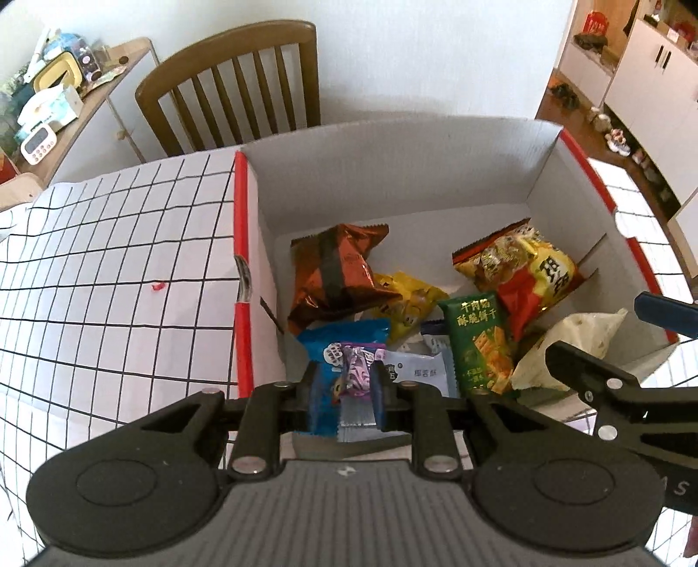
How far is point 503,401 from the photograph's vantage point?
85 mm

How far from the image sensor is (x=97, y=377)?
9.57 inches

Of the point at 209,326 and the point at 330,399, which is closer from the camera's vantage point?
the point at 330,399

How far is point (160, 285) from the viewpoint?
11.20 inches

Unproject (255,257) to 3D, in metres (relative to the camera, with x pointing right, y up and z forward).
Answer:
(-0.054, 0.020, 0.190)

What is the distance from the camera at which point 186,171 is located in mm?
353

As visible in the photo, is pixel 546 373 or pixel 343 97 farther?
pixel 343 97

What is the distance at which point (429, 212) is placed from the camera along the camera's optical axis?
11.99 inches

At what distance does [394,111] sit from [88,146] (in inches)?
36.07

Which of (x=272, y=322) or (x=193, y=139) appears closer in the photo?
(x=272, y=322)

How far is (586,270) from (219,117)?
850mm

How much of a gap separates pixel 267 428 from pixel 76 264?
0.393 meters

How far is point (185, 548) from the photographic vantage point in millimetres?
34

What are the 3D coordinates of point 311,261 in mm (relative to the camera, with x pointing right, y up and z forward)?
(-24, 20, 229)

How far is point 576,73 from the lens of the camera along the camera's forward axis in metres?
1.631

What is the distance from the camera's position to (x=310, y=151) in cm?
22.2

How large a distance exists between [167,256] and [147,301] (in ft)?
0.171

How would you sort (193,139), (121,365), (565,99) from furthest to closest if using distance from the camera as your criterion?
(565,99), (193,139), (121,365)

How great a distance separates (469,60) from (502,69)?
128 mm

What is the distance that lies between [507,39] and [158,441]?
1162 mm

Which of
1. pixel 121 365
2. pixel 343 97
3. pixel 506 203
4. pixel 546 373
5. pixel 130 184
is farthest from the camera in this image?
pixel 343 97

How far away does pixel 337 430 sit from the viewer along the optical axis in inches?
7.67

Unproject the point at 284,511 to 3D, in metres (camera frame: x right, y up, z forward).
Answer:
(-0.011, -0.038, 0.046)
